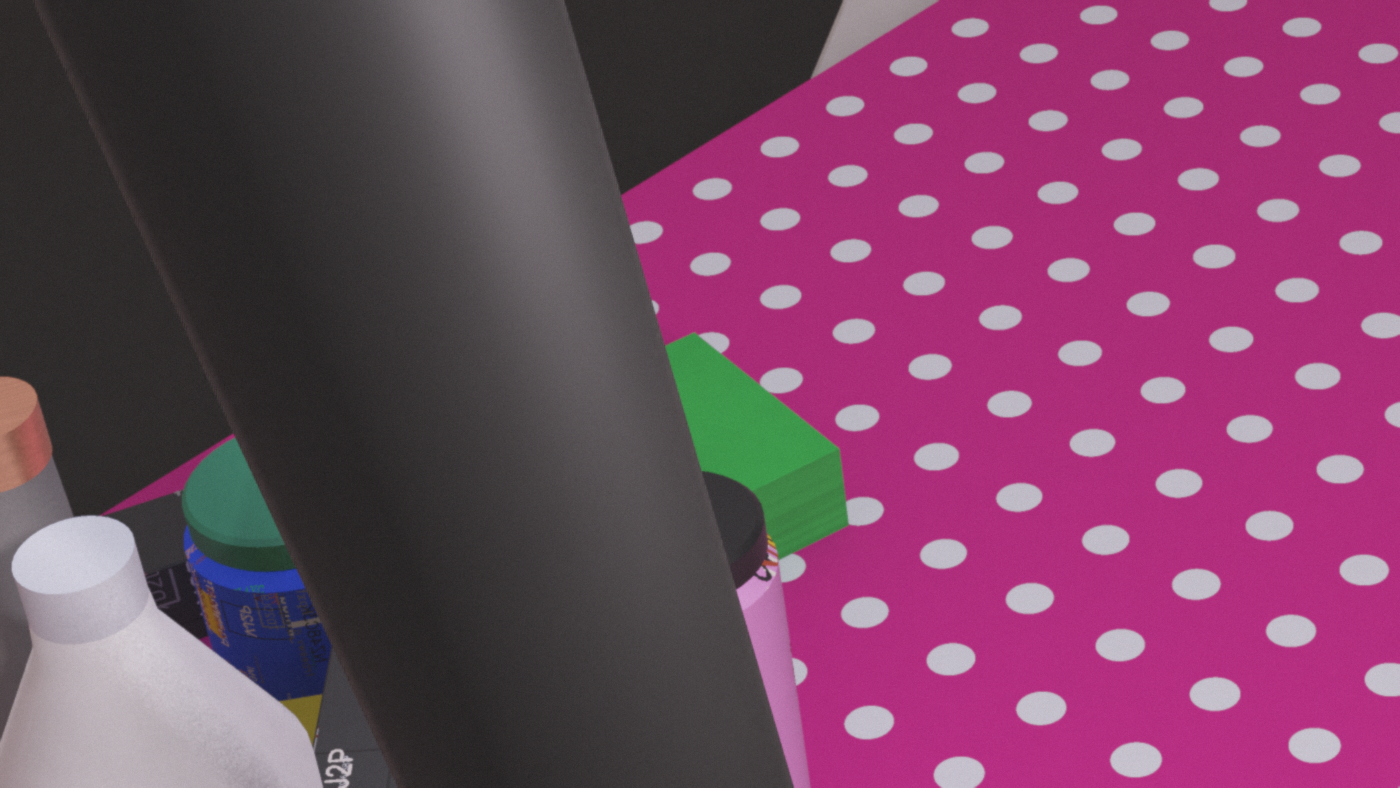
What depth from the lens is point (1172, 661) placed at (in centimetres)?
116.9

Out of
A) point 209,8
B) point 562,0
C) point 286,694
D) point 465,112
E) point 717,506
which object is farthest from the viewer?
point 286,694

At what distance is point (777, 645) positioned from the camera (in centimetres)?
106.6

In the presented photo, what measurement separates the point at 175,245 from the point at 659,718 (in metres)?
0.14

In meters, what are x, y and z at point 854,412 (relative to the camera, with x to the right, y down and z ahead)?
(0.063, 0.008, 1.316)

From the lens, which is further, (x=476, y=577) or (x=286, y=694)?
(x=286, y=694)

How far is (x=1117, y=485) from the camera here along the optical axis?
125.6 centimetres

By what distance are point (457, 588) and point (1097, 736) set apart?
26.02 inches

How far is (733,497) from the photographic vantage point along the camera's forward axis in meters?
1.06

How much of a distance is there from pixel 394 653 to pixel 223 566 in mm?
625

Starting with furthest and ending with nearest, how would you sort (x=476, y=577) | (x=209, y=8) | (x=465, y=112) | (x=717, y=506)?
(x=717, y=506)
(x=476, y=577)
(x=465, y=112)
(x=209, y=8)

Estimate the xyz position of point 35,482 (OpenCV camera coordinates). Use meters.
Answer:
(-0.177, 0.024, 0.858)

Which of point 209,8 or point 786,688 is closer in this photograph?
point 209,8

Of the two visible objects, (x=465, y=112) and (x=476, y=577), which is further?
(x=476, y=577)

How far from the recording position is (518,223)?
0.46m

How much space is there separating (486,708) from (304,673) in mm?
631

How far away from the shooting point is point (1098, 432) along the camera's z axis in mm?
1285

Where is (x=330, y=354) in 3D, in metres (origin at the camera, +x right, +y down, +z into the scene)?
(-0.054, -0.006, 0.469)

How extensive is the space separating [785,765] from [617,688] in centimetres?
9.5

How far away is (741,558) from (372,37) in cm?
62.3

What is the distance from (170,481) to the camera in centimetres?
133.7

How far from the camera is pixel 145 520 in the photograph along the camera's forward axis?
1251 mm

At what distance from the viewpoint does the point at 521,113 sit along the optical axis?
45.3cm
